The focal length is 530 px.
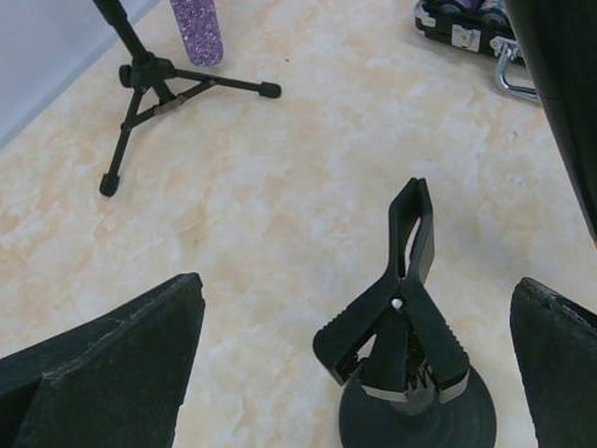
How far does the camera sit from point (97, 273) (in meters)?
0.49

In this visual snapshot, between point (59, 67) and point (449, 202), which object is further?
point (59, 67)

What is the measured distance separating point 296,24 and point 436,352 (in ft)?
1.65

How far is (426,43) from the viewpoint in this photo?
21.22 inches

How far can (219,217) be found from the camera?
19.38 inches

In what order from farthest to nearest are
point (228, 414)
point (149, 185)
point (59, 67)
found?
point (59, 67)
point (149, 185)
point (228, 414)

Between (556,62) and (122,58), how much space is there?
54.9cm

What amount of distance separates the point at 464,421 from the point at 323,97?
0.33 m

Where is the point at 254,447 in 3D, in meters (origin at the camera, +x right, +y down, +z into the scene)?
(-0.031, 0.163, 0.391)

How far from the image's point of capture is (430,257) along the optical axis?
8.03 inches

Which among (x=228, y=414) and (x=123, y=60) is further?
(x=123, y=60)

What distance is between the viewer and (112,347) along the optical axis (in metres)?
0.10

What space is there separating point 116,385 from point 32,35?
609 millimetres

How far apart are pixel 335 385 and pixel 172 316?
292 mm

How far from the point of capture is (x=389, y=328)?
178 mm

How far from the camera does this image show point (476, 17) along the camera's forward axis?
1.599 feet

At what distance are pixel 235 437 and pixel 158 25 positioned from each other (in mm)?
474

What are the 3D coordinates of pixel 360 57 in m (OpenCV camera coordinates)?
(0.065, -0.174, 0.550)

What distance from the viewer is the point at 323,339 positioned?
178 mm

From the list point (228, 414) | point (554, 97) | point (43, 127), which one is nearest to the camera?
point (554, 97)

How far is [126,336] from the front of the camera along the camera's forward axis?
0.11 m

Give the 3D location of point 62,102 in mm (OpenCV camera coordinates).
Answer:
(-258, -133, 609)

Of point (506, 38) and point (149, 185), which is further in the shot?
point (149, 185)
